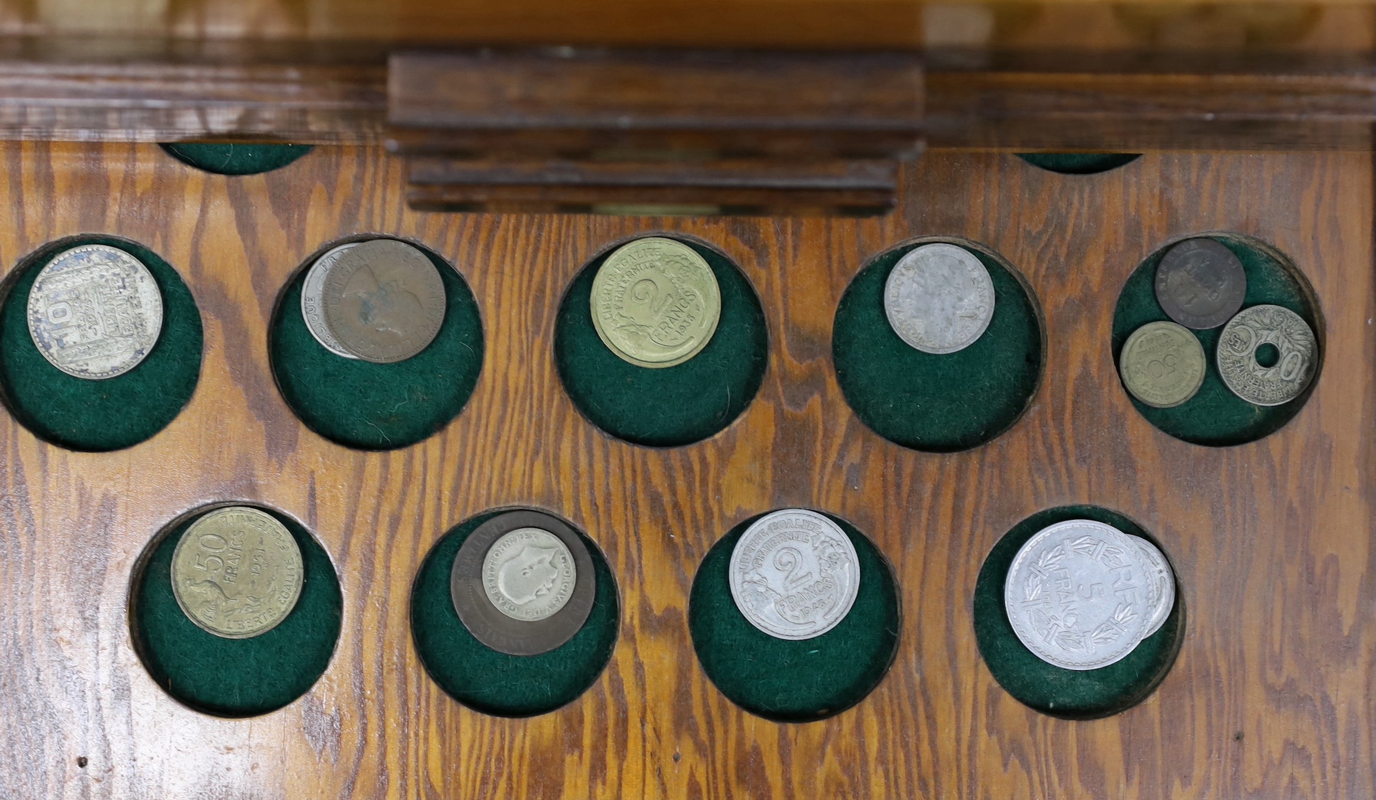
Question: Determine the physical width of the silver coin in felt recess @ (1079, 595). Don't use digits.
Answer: Thirty-one millimetres.

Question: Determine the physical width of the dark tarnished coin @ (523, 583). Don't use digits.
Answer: Thirty millimetres.

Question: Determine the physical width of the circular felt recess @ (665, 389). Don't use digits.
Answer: Forty-four millimetres.

